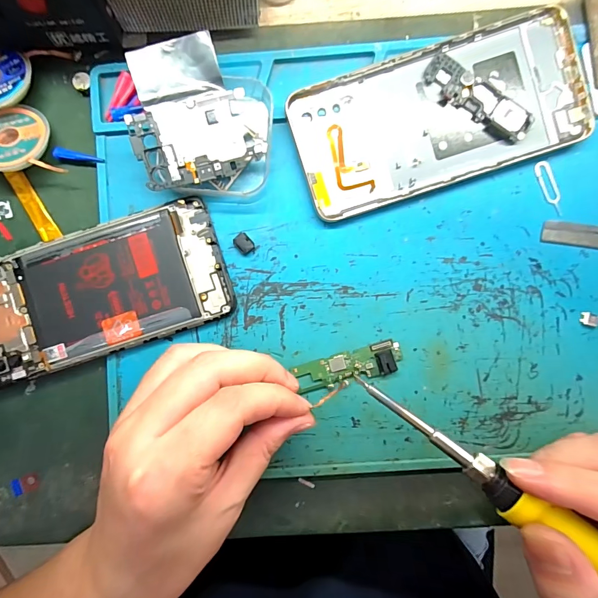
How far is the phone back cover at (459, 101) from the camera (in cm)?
20.5
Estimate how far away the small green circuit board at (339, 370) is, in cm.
20.8
